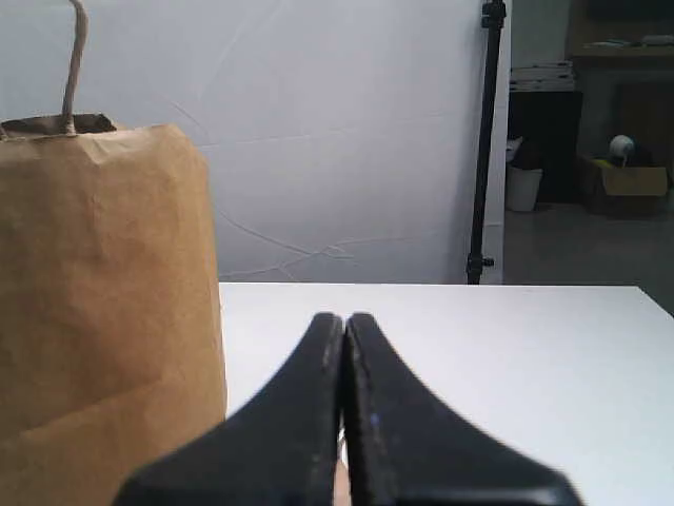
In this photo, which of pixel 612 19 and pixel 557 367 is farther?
pixel 612 19

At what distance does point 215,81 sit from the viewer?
911 millimetres

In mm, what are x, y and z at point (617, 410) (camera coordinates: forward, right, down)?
(468, 252, 160)

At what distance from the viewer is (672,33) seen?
3369mm

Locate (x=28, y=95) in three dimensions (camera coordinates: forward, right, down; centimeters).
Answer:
(92.0, -53.8, -23.9)

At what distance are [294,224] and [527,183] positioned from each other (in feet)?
9.212

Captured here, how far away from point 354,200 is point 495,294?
35.8 cm

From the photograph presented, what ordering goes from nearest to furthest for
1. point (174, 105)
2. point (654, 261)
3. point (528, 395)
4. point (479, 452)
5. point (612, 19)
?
point (479, 452), point (528, 395), point (174, 105), point (654, 261), point (612, 19)

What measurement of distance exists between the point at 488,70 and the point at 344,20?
253 mm

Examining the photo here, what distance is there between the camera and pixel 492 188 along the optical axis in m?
0.961

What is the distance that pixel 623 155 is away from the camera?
3552 millimetres

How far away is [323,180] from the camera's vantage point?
961 mm

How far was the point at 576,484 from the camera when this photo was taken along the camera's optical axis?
0.388m

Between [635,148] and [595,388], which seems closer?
[595,388]

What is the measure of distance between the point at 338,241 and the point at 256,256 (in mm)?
163

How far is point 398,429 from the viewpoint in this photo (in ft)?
0.225

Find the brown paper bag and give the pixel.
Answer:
(104, 315)

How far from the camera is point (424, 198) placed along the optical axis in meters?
0.964

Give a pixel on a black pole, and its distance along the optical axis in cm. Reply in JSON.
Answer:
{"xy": [486, 137], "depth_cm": 90.7}
